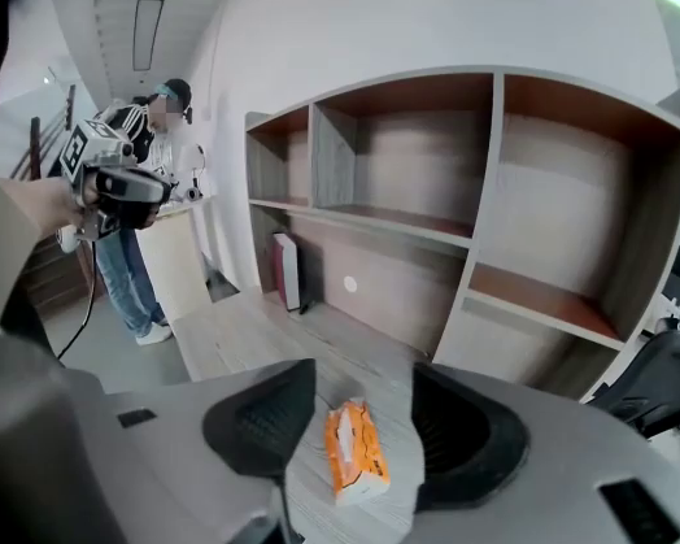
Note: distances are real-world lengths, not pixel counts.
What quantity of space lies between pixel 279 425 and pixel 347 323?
530 millimetres

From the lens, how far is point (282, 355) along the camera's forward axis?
0.48 metres

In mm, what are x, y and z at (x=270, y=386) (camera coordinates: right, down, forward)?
(-29, 45, 72)

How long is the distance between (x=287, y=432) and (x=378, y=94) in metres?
0.41

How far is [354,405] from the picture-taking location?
0.980ft

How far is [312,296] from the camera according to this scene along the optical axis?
2.402 feet

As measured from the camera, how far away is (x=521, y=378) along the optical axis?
0.993 feet

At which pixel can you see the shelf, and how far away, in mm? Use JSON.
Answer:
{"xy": [474, 257], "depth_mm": 213}

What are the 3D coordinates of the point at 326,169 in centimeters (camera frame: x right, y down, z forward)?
(-3.2, -21.5, 38.6)

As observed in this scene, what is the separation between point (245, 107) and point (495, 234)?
1.06 metres

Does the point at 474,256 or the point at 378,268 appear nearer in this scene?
the point at 474,256

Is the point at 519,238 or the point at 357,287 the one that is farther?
the point at 357,287

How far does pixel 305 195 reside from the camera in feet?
1.95

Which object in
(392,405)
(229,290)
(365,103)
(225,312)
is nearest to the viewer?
(365,103)

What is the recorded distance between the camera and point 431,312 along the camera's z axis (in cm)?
42.3

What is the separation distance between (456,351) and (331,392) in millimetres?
307

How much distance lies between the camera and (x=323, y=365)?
453 mm

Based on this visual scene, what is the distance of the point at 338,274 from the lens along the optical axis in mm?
606
